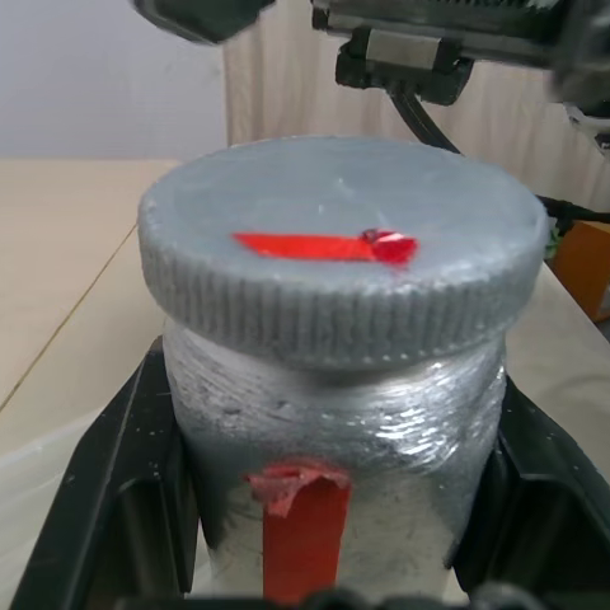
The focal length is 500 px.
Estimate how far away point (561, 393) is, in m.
0.281
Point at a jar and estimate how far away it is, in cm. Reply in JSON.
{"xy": [361, 367], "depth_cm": 5.1}
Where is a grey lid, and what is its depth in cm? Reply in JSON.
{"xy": [296, 311], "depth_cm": 5.0}
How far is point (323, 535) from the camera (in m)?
0.062
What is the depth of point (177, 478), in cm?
6.1
